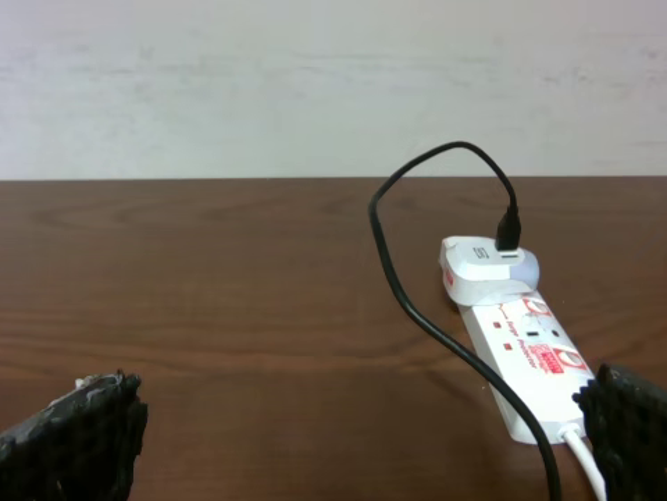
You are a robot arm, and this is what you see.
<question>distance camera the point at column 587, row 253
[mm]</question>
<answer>Roughly 444 mm from the viewpoint.</answer>
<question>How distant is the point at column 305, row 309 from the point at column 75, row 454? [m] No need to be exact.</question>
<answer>About 0.30 m, straight-line.</answer>
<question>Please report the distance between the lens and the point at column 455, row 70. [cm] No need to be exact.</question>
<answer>Maybe 55 cm.</answer>
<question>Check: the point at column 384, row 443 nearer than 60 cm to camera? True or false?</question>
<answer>true</answer>
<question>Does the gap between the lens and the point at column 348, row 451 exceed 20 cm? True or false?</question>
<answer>true</answer>
